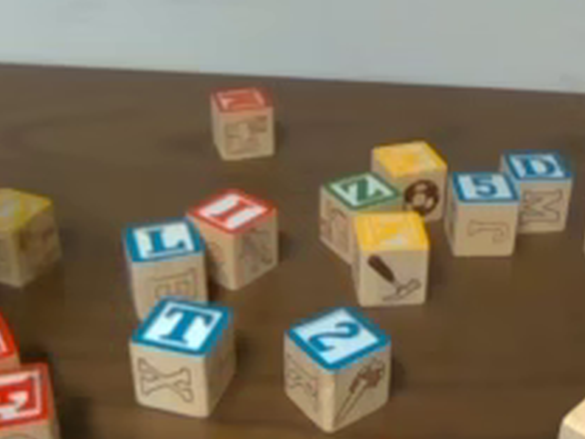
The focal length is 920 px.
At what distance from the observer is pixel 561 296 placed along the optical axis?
40.8 centimetres

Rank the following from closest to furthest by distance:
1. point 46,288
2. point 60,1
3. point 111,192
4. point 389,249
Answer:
point 389,249 → point 46,288 → point 111,192 → point 60,1

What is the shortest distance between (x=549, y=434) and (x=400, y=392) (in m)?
0.059

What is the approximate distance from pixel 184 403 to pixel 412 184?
0.533 ft

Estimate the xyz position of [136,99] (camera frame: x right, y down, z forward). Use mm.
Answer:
(-98, -76, 594)

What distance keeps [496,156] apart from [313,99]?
13.1cm

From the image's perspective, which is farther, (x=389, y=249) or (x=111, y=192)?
(x=111, y=192)

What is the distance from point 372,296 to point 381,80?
10.04 inches

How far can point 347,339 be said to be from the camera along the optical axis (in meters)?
0.336

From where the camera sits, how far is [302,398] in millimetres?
344

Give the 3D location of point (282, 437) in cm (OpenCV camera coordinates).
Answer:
(-0.3, 8.0, 33.8)

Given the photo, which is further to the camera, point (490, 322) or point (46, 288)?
point (46, 288)

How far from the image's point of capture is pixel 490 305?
15.92 inches

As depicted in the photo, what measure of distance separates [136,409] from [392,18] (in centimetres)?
34.4

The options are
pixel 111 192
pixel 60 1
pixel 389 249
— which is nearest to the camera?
pixel 389 249

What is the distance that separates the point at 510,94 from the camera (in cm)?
60.3

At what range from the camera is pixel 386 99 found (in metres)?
0.594

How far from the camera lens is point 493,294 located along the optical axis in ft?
1.347

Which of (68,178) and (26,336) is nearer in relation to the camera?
(26,336)

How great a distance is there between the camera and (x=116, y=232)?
0.460 meters

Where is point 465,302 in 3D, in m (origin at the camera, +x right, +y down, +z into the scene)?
(0.079, 0.037, 0.407)

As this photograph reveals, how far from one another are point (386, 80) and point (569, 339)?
11.27 inches

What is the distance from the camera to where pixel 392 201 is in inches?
16.67
